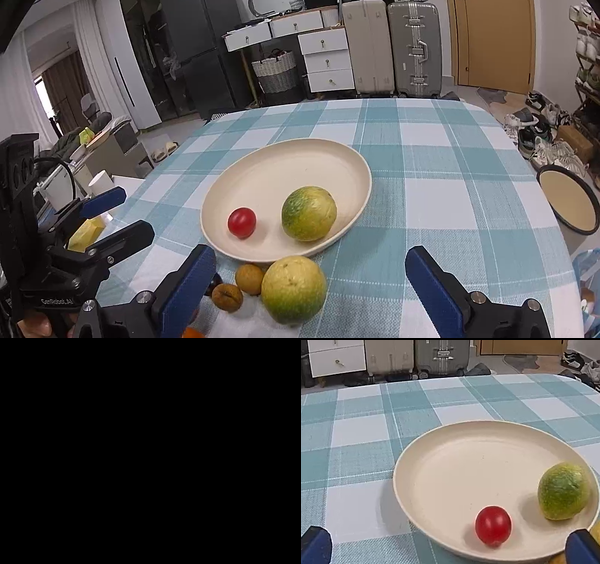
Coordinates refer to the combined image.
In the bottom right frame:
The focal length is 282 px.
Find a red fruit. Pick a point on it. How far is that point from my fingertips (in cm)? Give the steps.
Where the fingertips would meet: at (447, 521), depth ≈ 13.1 cm
Red fruit: at (492, 525), depth ≈ 23.4 cm
Forward = object depth - fingertip depth = 23.4 - 13.1 = 10.3 cm
Right of the fingertips ≈ 3.8 cm
Down from the fingertips ≈ 3.2 cm
Distance = √(forward² + right² + down²) = √(10.3² + 3.8² + 3.2²) = 11.4 cm
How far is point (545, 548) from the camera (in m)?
0.238
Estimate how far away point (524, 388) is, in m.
0.574
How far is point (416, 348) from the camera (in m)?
1.882
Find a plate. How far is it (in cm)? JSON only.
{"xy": [437, 454], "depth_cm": 35.2}
